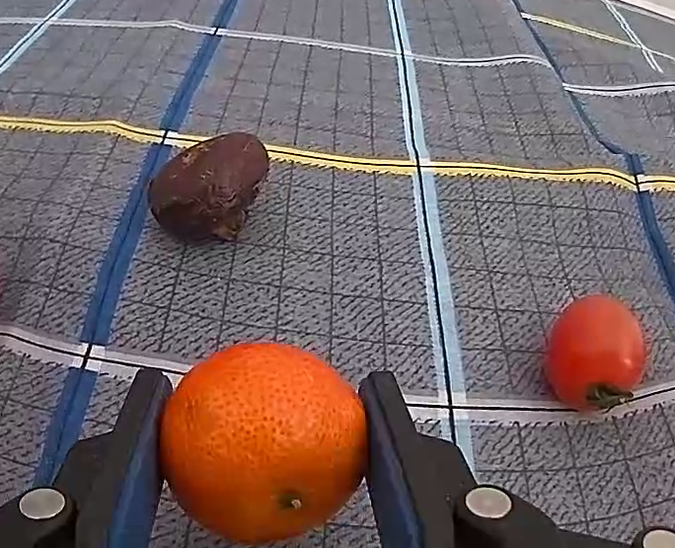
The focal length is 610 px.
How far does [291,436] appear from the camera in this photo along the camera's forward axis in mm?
96

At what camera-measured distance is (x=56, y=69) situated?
26.7 cm

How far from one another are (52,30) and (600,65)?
33.4 cm

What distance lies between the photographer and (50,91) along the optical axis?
0.250 meters

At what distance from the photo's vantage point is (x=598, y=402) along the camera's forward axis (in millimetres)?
163

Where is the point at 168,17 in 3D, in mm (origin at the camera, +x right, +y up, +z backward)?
(-95, 148, -319)

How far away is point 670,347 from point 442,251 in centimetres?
9.2

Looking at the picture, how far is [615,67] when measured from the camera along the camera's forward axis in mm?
348

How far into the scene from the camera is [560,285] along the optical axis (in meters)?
0.211

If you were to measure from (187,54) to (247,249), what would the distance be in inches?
5.71

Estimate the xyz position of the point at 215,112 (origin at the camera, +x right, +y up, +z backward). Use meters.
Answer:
(-0.053, 0.071, -0.255)

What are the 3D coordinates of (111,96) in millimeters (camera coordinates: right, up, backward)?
(-101, 80, -252)

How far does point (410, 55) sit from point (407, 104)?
0.181 ft

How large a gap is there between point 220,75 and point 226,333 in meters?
0.155

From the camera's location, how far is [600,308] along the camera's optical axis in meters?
0.167

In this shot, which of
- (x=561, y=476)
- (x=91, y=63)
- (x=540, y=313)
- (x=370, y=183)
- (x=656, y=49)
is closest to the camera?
(x=561, y=476)

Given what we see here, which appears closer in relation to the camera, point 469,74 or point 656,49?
point 469,74

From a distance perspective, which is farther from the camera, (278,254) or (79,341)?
(278,254)

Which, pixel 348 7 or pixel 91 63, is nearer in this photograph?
pixel 91 63

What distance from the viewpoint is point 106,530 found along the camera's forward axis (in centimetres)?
7.1

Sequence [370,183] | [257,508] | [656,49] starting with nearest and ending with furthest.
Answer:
[257,508] < [370,183] < [656,49]

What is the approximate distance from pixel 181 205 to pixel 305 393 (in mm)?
103

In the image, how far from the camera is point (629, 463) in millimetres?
160
